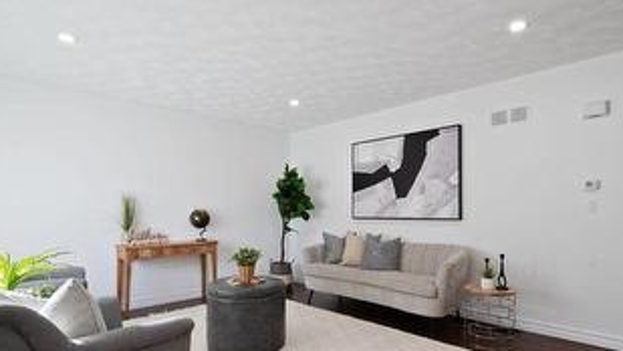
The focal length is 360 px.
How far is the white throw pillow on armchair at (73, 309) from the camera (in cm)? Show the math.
Opposite edges: (59, 286), (105, 331)
Physical size ≈ 25.6 cm
Apparent size = √((105 - 59)² + (331 - 286)²) = 64 px
Depth = focal length × physical size / apparent size = 360 × 25.6 / 64 = 144.0 cm
